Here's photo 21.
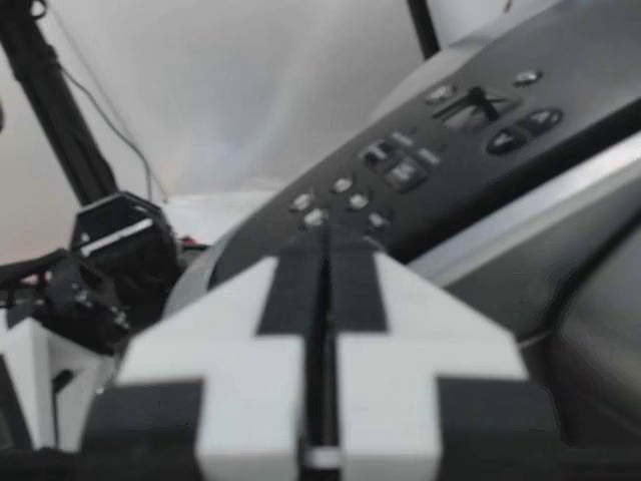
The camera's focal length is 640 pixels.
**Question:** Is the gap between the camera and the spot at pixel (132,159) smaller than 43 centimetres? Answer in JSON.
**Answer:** {"result": false}

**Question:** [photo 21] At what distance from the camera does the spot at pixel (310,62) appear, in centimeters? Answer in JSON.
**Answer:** {"result_cm": 80.9}

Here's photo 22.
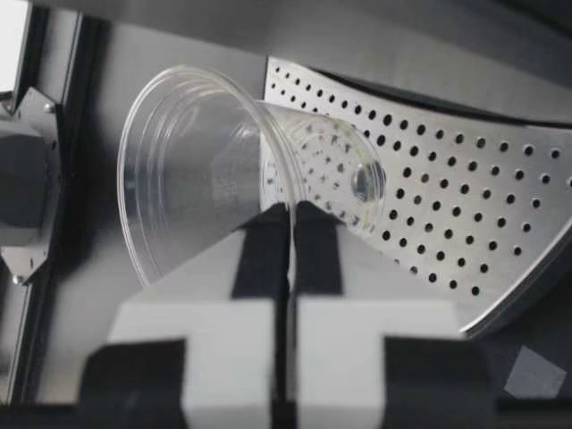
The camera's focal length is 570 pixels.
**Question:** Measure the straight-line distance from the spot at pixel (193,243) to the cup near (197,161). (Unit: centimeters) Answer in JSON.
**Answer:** {"result_cm": 3.0}

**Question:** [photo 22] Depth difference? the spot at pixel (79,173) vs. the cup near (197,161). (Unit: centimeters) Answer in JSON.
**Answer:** {"result_cm": 36.6}

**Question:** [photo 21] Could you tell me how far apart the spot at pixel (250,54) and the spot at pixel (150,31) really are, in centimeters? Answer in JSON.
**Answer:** {"result_cm": 13.4}

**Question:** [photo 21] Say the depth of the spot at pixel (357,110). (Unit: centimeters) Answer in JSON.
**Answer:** {"result_cm": 83.1}

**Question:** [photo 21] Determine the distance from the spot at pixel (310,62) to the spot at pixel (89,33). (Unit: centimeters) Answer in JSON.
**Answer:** {"result_cm": 30.1}

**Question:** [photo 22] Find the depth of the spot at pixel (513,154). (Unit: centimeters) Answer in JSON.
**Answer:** {"result_cm": 19.7}

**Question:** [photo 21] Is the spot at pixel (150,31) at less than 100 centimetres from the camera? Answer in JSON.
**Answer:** {"result": true}

